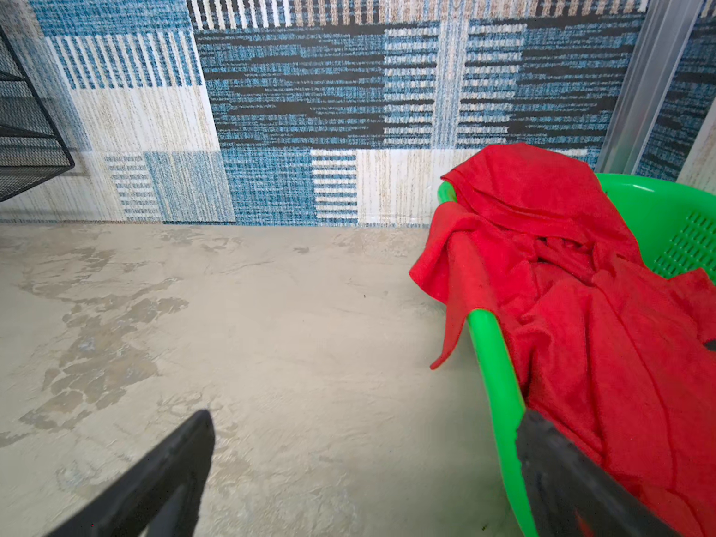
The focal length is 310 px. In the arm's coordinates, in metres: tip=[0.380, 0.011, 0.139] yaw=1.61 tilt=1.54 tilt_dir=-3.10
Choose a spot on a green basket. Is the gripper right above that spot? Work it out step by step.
Green basket: pixel (693, 230)
Spot straight below the gripper: below the image
Offset right in the image ≈ 0.324 m
Offset up in the image ≈ 0.218 m
Image right, in the arm's axes = (cos(yaw), sin(yaw)) = (cos(1.61), sin(1.61)) = (-0.039, 0.999)
Image up, in the arm's axes = (-sin(yaw), cos(yaw)) = (-0.999, -0.039)
Move = offset right × image right + offset up × image up = 0.324 × (-0.039, 0.999) + 0.218 × (-0.999, -0.039) = (-0.230, 0.315) m
Target = tip + move = (0.380, 0.011) + (-0.230, 0.315) = (0.150, 0.326) m
Distance to move = √((-0.230)² + 0.315²) = 0.390 m
Lined up (within 0.02 m)? 0.390 ≥ 0.02, so no
